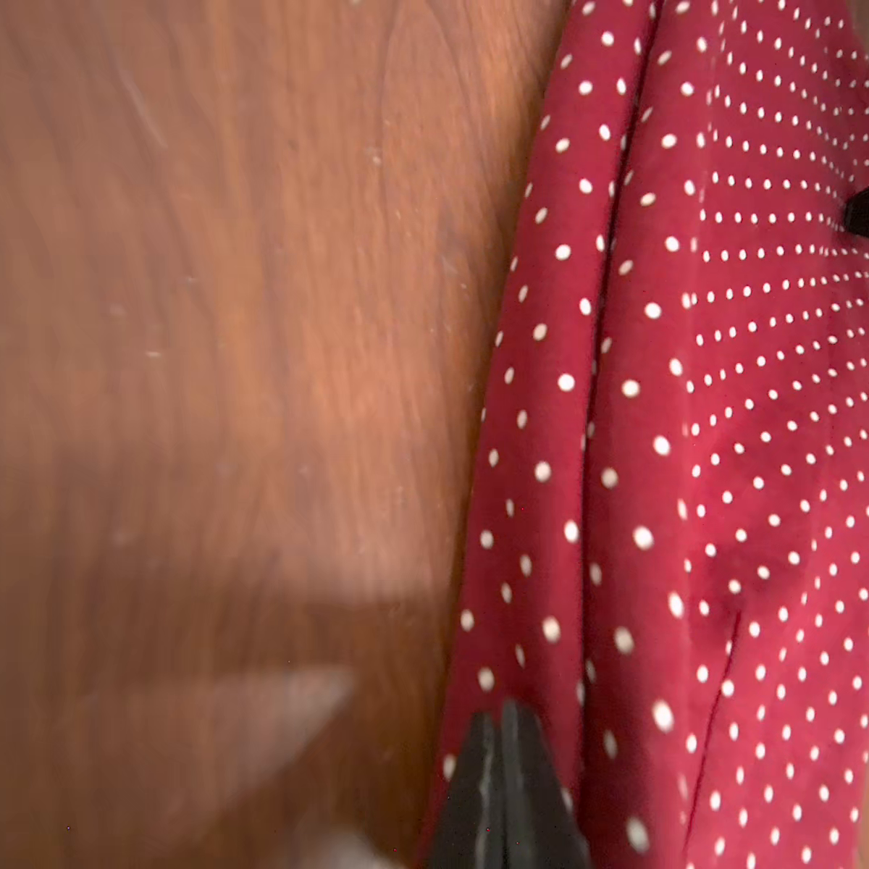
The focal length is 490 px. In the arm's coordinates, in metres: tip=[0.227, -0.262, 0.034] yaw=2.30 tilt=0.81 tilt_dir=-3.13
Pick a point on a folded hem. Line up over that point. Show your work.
Folded hem: pixel (544, 452)
Spot straight below the gripper: (501, 710)
Gap right in the picture ≈ 0.009 m
Gap up in the picture ≈ 0.049 m
Picture right, in the arm's axes = (cos(yaw), sin(yaw)) = (cos(2.30), sin(2.30)) = (-0.666, 0.746)
Picture up, in the arm's axes = (-sin(yaw), cos(yaw)) = (-0.746, -0.666)
Move = gap right * picture right + gap up * picture up = 0.009 * (-0.666, 0.746) + 0.049 * (-0.746, -0.666) = (-0.043, -0.026) m
Target = tip + move = (0.227, -0.262) + (-0.043, -0.026) = (0.184, -0.288) m
Distance to move = sqrt((-0.043)^2 + (-0.026)^2) = 0.050 m
Lined up already (within 0.02 m)? 0.050 >= 0.02, so no
